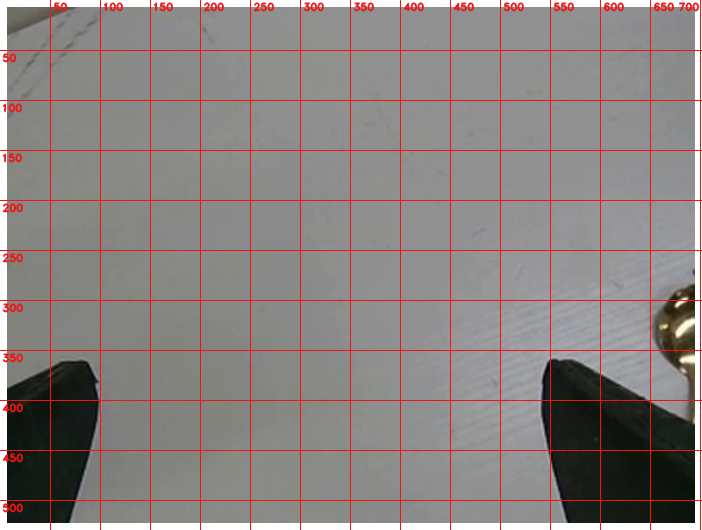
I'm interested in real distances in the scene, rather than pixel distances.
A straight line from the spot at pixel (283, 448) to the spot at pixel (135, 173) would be 8.0 inches long.
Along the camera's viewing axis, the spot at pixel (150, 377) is 16.9 inches out.
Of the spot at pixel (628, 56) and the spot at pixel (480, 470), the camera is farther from the spot at pixel (628, 56).
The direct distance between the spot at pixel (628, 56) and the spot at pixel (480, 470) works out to 10.6 inches.
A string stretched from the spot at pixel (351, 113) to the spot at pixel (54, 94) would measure 8.1 inches.
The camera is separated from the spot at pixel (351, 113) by 18.8 inches.
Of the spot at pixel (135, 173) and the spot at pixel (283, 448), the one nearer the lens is the spot at pixel (283, 448).
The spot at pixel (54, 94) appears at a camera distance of 20.1 inches.
